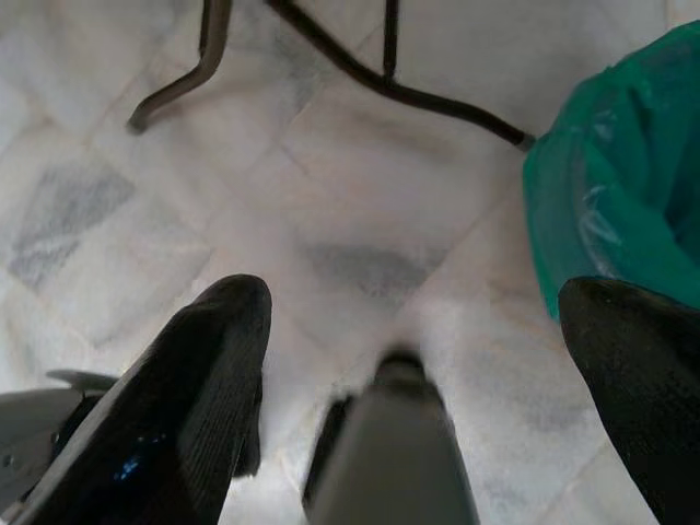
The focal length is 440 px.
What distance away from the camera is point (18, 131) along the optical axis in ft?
2.512

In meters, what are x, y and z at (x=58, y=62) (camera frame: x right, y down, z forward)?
(-0.522, -0.348, 0.786)

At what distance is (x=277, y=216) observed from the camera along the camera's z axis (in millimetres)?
672

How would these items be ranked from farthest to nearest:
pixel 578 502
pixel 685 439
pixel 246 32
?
1. pixel 246 32
2. pixel 578 502
3. pixel 685 439

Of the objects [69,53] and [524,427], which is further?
[69,53]

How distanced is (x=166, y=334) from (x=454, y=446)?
0.163m

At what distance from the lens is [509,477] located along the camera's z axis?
593 mm

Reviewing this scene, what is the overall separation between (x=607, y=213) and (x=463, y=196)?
30.0 centimetres

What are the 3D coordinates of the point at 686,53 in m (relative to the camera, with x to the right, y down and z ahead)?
(0.284, -0.172, 0.369)

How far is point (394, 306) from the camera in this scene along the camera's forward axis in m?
0.639

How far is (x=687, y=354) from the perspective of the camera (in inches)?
2.54

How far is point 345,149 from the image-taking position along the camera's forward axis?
0.666m

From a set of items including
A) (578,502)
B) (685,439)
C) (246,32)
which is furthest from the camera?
(246,32)

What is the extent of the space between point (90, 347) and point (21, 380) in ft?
0.428

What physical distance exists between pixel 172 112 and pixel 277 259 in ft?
0.996

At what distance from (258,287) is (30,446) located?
29.0cm

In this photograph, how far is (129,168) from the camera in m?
0.716

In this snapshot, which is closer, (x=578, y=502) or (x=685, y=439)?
(x=685, y=439)

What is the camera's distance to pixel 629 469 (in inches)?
2.97

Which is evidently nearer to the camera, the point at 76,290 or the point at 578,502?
the point at 578,502

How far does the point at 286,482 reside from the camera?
62.7 cm

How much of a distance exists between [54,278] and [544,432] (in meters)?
0.787

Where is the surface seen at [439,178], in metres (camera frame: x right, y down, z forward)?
(0.131, -0.115, 0.644)
